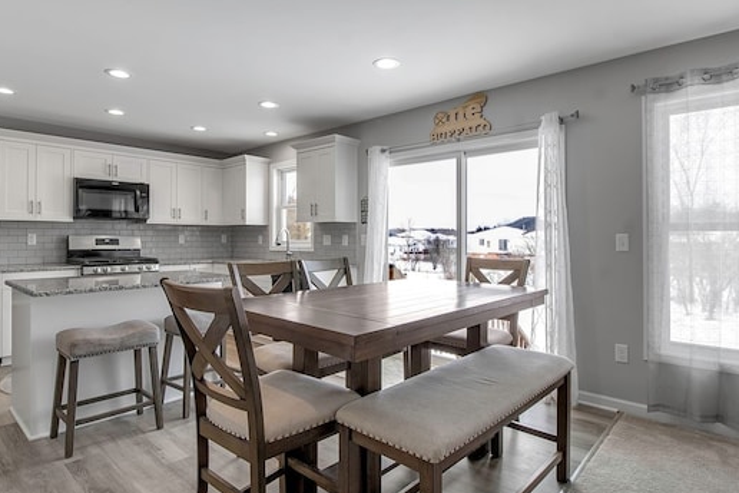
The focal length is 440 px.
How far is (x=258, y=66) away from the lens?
3125mm

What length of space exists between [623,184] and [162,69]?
10.9 feet

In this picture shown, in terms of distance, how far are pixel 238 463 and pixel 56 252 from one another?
3.84m

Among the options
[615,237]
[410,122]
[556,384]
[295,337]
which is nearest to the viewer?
[295,337]

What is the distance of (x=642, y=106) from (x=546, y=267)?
3.97 feet

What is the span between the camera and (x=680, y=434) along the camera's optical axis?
267 centimetres

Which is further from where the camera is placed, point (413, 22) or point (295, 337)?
point (413, 22)

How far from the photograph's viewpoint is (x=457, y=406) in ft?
4.98

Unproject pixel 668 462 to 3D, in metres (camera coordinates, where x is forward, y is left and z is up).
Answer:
(2.34, -1.55, -1.12)

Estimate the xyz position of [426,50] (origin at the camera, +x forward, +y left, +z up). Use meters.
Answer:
(2.89, -0.37, 1.27)

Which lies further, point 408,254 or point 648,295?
point 408,254

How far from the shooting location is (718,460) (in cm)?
236

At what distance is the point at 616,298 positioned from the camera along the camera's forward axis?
3051 mm

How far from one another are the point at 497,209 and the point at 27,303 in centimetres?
338

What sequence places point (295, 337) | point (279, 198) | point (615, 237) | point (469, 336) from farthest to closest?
point (279, 198)
point (615, 237)
point (469, 336)
point (295, 337)

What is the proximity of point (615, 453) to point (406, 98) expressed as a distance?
2.99m

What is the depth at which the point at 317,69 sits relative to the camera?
3.18 metres

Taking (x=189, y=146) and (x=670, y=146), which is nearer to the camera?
(x=670, y=146)

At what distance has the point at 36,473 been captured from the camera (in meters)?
2.16

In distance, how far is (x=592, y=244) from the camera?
314 cm

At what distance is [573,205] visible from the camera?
322 centimetres

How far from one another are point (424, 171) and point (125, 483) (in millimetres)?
3340

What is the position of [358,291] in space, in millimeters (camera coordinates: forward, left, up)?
(2447, 60, -247)
